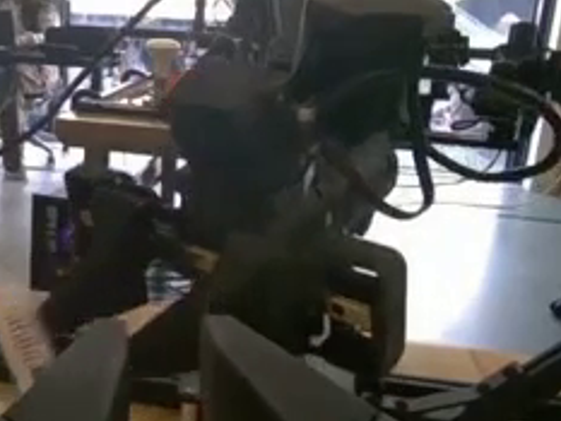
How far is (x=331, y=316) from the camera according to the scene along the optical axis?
337mm

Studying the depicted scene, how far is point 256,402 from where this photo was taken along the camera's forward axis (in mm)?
81

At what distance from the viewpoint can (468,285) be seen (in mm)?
3349

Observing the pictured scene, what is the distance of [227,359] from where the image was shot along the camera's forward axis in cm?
9.1

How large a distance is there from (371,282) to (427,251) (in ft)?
11.342

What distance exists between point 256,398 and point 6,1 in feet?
13.814

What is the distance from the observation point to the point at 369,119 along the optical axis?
0.380 meters

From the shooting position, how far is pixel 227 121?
0.338 m

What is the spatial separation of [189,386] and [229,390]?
493 mm

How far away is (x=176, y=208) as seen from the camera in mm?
369

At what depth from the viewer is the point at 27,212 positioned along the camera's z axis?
149.06 inches

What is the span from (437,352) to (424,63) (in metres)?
0.397

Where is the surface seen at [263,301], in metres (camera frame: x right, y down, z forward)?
(-0.008, 0.037, 0.323)

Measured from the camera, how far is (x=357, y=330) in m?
0.336

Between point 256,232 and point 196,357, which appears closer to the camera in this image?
point 196,357

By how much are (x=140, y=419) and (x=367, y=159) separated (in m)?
0.277

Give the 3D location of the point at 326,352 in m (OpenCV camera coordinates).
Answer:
(0.017, 0.060, 0.342)

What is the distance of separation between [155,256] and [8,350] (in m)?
0.092

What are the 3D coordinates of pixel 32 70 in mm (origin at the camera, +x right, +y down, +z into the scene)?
(-1236, -703, 3752)
